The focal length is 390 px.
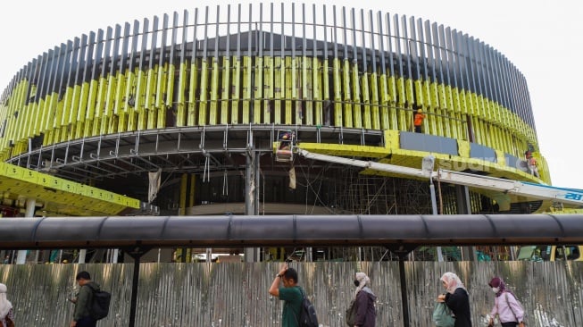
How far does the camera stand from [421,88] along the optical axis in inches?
939

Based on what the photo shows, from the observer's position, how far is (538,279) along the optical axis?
803 centimetres

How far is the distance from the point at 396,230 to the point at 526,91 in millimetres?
33997

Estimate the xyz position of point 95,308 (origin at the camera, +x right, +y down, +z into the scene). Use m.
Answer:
(-2.83, 2.10, 5.69)

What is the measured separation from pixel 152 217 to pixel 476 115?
23516 millimetres

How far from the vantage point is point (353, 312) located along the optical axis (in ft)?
19.1

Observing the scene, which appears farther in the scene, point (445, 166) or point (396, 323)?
point (445, 166)

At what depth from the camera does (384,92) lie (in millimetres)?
22766

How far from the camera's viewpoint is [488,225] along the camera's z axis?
22.4 feet

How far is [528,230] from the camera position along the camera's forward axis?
6.76m

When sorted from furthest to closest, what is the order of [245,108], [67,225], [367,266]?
[245,108] > [367,266] > [67,225]

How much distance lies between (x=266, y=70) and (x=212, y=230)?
16603mm

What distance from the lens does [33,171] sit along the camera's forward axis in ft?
52.6

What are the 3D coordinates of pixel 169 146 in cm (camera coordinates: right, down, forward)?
(-695, -99, 2231)

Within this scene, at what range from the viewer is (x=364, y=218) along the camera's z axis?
6.88 metres

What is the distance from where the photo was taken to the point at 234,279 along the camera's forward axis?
808 cm

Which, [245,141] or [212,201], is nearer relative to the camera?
[245,141]

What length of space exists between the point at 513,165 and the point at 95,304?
2720cm

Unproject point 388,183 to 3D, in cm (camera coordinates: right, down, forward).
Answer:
(630, 130, 2542)

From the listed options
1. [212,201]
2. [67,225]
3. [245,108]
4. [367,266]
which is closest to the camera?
[67,225]

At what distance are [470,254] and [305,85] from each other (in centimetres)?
1265

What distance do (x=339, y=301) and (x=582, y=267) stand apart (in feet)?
16.3

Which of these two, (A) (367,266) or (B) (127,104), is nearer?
(A) (367,266)
